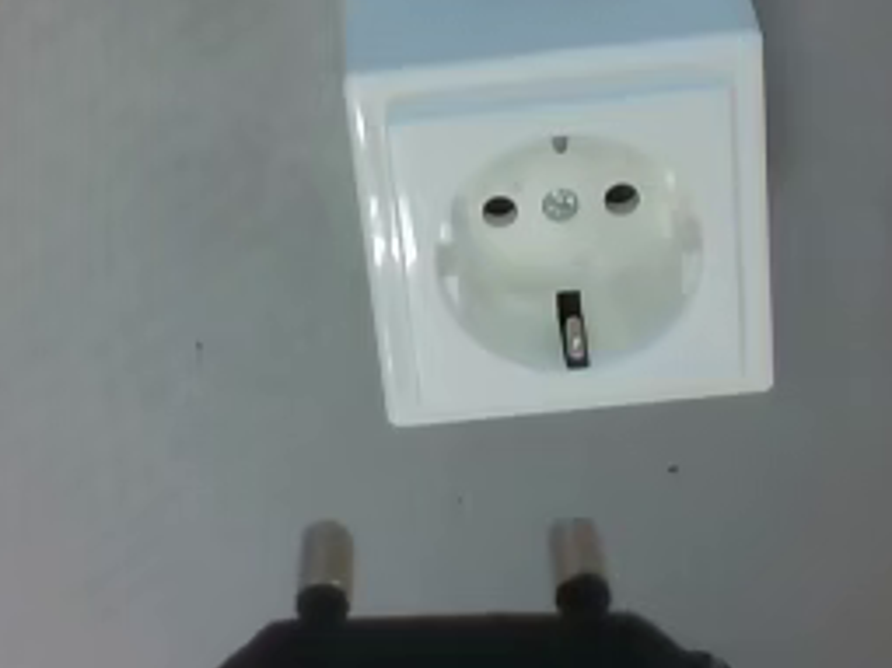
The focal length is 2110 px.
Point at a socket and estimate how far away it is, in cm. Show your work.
Location: (554, 99)
Edge pixels: (360, 197), (760, 157)
Size in the image = √((760 - 360)² + (197 - 157)²) = 402 px
True size ≈ 5.9 cm
Depth = focal length · true size / size in the image = 2110 · 5.9 / 402 = 31.0 cm
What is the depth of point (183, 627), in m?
0.406
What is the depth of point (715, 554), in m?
0.400
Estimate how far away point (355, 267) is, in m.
0.370
